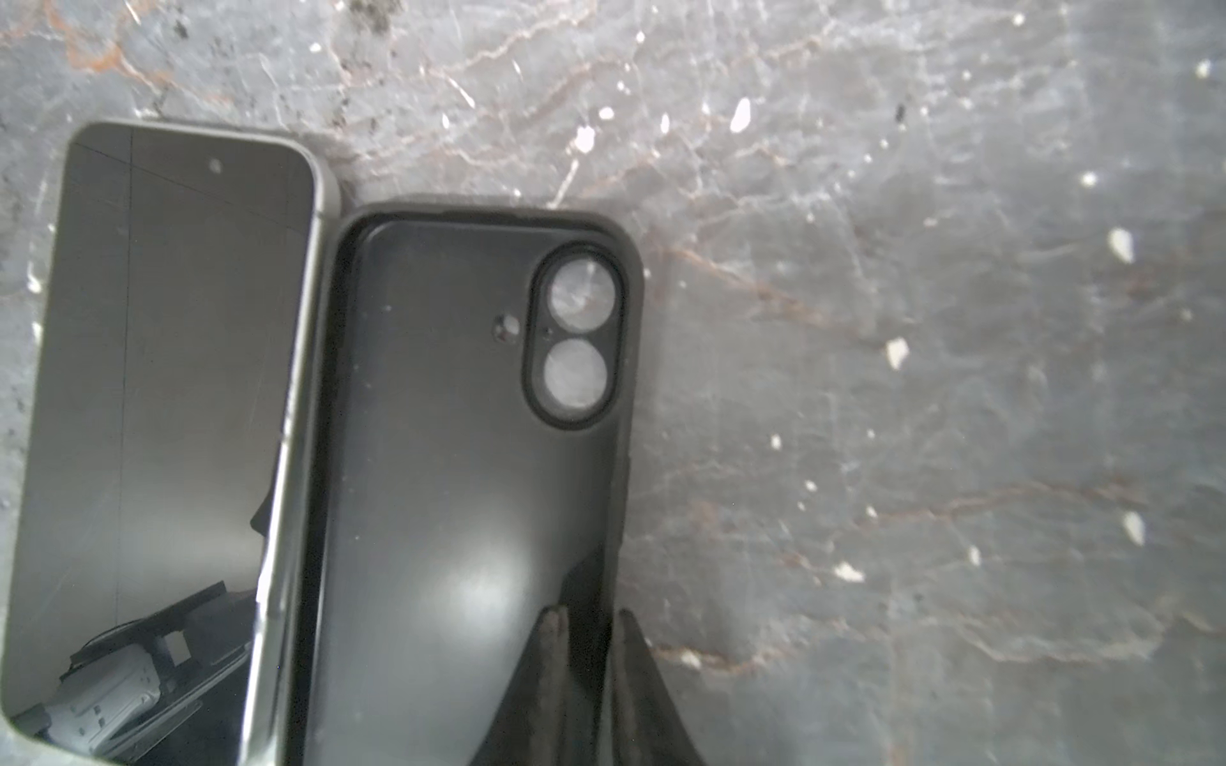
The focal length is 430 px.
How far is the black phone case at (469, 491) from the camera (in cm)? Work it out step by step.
Actual size ≈ 7.6 cm
Endpoints: (316, 478), (624, 505)
Size in the image = √((624 − 316)² + (505 − 478)²) = 309 px
Depth = focal length × actual size ÷ size in the image = 430 × 7.6 ÷ 309 = 10.6 cm
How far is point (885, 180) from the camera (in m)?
0.097
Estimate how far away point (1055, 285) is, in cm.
9.3
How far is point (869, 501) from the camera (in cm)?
9.6
